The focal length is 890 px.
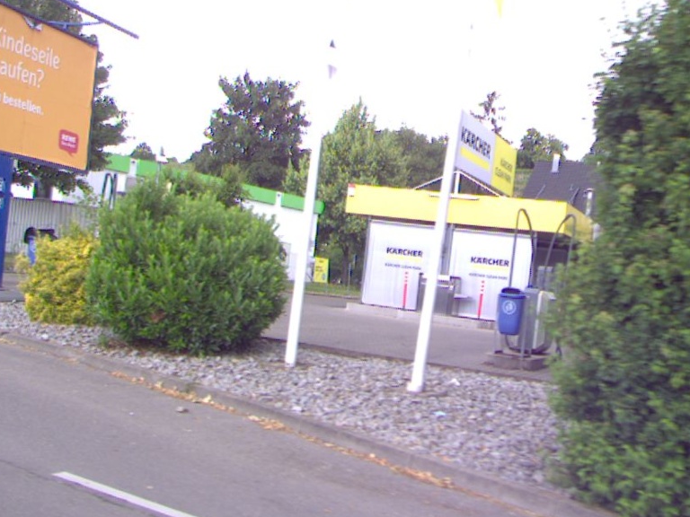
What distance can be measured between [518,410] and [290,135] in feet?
169

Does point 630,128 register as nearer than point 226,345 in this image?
Yes

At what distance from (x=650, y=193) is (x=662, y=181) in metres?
0.28

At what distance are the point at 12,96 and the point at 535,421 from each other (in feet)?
41.7

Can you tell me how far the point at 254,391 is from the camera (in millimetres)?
10235

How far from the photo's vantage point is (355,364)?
1239 centimetres

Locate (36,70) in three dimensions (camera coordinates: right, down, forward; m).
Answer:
(-5.90, -3.48, 18.32)

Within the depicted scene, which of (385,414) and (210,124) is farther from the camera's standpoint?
(210,124)

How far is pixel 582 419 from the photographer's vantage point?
6505mm

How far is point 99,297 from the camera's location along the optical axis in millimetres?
12321

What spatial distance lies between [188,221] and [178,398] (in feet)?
10.0

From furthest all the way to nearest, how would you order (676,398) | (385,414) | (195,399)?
(195,399)
(385,414)
(676,398)

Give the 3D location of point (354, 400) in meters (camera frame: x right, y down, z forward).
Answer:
(0.13, 1.55, 10.01)

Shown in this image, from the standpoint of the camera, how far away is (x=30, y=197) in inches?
1428

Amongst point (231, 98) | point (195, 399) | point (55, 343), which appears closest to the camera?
point (195, 399)

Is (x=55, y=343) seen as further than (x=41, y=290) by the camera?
No

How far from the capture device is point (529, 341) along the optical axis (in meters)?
14.6

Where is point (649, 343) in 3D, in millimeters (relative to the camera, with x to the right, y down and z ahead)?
(2072, 552, 5827)

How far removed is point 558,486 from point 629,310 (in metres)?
1.53

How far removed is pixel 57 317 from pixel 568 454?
9.14 metres

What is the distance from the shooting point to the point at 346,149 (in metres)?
50.2

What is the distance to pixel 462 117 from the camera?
10.4m

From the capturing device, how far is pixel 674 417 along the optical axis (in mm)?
5647
